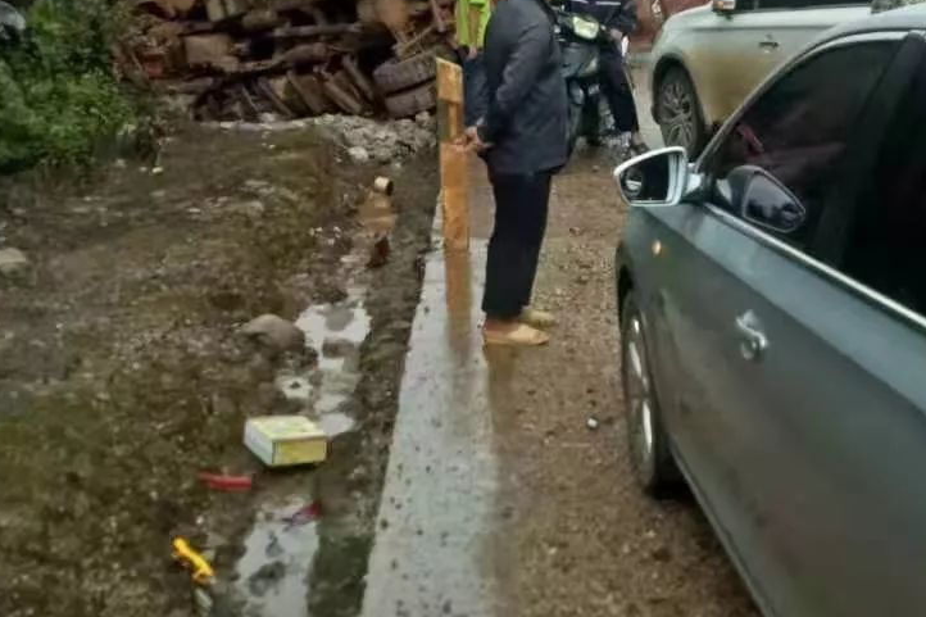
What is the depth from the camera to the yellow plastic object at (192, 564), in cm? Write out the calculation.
Edges: (173, 538), (211, 583)
True span across the line of sight ≈ 18.3 cm
Apparent span = √((211 − 173)² + (583 − 538)²) = 59 px
Focal length ≈ 1430 px
Distance = focal length × true span ÷ apparent span = 1430 × 18.3 ÷ 59 = 443.5 cm
